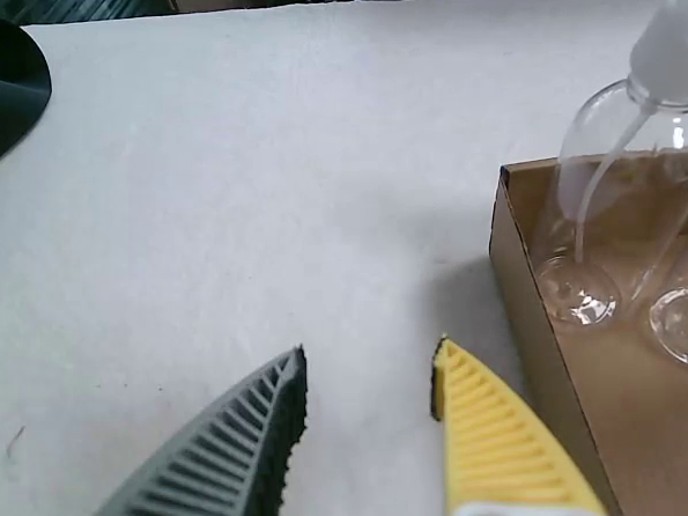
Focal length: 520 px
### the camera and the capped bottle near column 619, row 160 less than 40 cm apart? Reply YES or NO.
YES

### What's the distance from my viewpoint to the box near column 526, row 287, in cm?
19.1 cm

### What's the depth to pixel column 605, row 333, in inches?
8.6 in

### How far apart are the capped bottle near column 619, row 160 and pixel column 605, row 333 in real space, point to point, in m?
0.089 m

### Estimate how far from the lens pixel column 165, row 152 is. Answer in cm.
33.6 cm

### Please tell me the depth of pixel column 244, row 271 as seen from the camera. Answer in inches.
10.5 in

